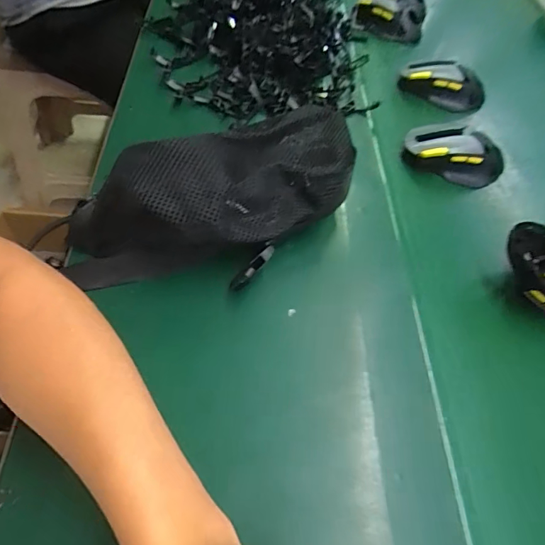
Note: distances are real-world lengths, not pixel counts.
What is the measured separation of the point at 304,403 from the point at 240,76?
397mm

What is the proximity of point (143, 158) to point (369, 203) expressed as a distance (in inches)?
8.91

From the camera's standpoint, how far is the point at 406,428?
11.99 inches

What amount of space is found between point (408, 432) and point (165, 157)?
27.9 centimetres

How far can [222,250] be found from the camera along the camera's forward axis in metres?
0.346

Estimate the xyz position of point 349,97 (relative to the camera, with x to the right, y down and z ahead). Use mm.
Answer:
(95, -216, 526)

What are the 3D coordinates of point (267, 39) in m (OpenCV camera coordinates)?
(-0.007, -0.297, 0.545)

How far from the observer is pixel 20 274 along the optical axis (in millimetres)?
267

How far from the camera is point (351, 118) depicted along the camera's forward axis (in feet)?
1.673

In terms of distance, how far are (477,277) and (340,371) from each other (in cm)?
19.3

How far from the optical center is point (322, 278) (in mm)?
379

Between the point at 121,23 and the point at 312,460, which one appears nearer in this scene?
the point at 312,460

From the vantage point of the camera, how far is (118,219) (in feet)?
1.132

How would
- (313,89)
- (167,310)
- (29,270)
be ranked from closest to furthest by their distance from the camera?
(29,270), (167,310), (313,89)

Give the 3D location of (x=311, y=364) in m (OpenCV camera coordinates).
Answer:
(0.030, 0.071, 0.330)

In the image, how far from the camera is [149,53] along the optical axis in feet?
1.795

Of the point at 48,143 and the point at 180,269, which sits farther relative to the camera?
the point at 48,143

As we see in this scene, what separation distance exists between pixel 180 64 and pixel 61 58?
0.476m

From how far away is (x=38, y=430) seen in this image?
25.2 centimetres

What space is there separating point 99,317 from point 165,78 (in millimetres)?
356

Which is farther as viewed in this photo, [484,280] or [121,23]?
[121,23]

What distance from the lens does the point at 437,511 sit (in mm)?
276

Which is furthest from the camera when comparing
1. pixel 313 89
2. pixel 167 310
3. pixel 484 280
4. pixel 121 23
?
pixel 121 23
